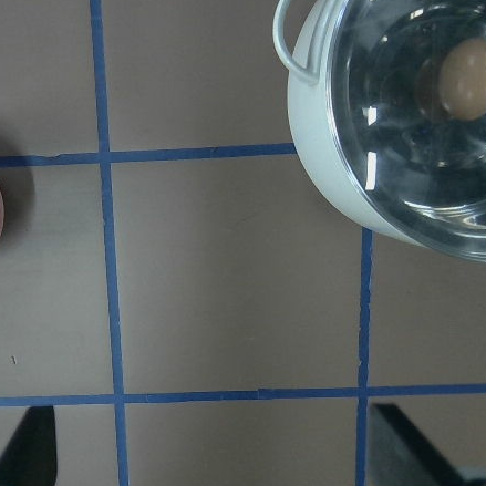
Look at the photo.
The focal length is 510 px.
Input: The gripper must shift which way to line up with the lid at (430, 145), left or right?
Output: right
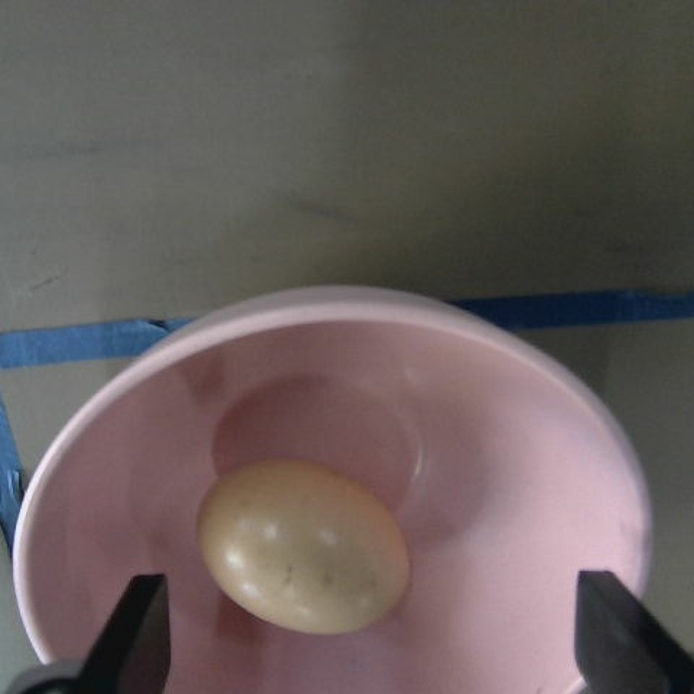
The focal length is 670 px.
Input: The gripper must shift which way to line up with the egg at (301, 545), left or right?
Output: left
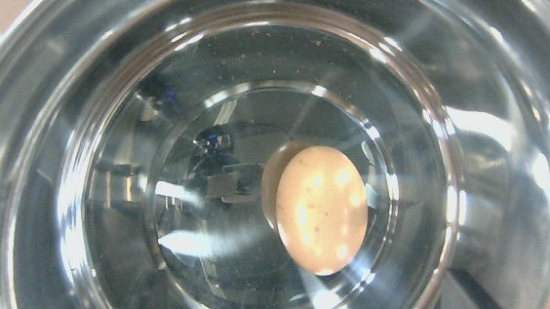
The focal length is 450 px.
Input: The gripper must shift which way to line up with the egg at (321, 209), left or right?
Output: right
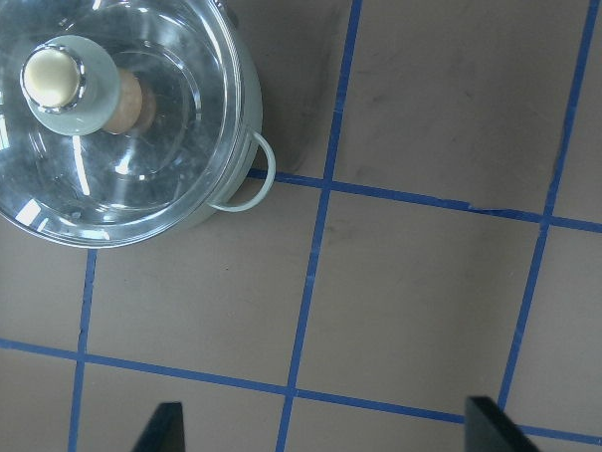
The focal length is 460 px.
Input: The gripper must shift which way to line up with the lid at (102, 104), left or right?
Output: left
